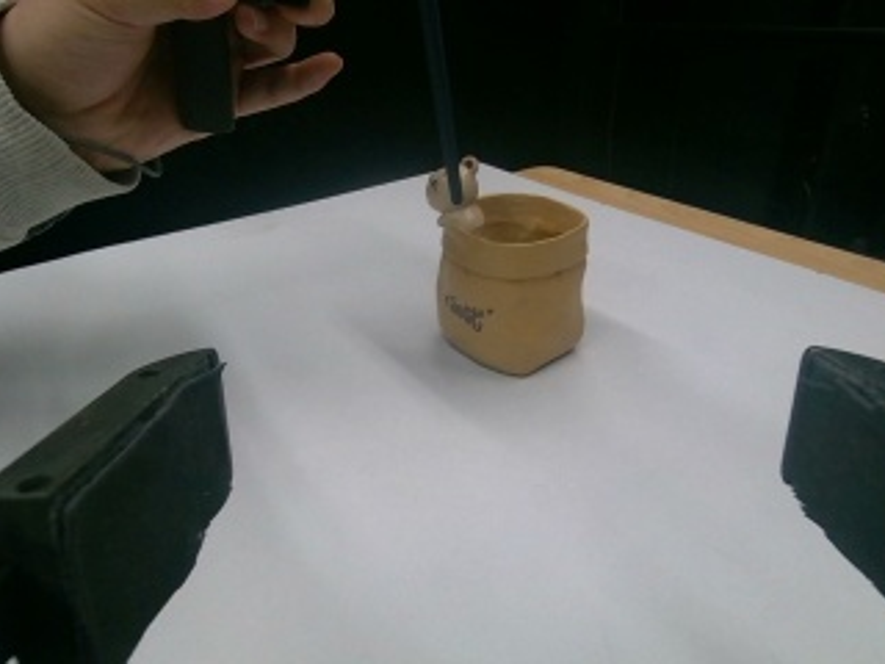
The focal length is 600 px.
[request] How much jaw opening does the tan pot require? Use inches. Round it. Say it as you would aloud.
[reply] Three inches.
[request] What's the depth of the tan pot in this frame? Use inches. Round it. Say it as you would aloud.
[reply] Eleven inches.
